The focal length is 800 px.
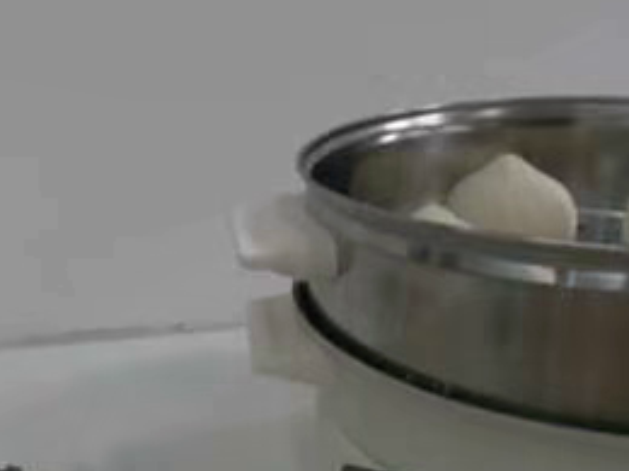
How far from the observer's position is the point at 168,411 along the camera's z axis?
60.3 centimetres

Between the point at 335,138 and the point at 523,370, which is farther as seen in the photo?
the point at 335,138

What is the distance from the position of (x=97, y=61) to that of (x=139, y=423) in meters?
0.299

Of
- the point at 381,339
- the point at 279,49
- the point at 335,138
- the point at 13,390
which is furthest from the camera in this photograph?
the point at 279,49

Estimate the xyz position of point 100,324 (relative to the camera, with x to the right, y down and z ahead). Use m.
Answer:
(-0.199, 0.083, 0.722)

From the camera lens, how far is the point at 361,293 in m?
0.363

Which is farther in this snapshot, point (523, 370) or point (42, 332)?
point (42, 332)

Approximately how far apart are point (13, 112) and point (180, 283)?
213 millimetres

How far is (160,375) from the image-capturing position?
0.658 m

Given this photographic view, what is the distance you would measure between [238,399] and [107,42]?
309mm

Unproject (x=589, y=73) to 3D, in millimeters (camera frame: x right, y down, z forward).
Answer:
(223, -134, 749)

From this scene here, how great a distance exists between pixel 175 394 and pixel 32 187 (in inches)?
8.73

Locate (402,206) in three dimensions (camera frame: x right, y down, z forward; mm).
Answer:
(51, -17, 517)

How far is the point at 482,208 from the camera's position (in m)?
0.490

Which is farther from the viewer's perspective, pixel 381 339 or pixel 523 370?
pixel 381 339

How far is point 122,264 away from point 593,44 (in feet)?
1.440

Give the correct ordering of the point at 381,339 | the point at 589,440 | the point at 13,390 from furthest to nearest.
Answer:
1. the point at 13,390
2. the point at 381,339
3. the point at 589,440

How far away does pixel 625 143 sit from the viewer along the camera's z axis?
545mm

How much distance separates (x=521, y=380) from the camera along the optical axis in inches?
12.68

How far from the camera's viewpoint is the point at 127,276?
2.343ft

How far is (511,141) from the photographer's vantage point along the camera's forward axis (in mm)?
547

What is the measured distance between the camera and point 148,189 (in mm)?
694

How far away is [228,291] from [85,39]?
0.841 ft
